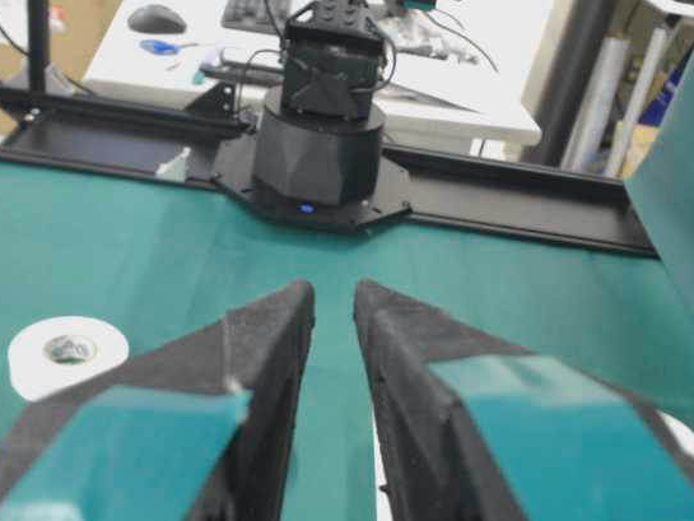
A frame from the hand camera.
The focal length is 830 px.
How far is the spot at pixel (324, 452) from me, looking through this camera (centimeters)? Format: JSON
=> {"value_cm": 53.7}
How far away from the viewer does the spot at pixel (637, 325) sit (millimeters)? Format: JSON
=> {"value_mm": 750}
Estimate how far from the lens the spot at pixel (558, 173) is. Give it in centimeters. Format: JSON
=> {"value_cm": 101.1}
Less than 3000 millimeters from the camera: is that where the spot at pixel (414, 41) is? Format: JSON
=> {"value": true}
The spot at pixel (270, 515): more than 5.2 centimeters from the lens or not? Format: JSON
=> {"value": true}
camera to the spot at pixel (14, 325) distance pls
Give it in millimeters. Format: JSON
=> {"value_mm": 597}
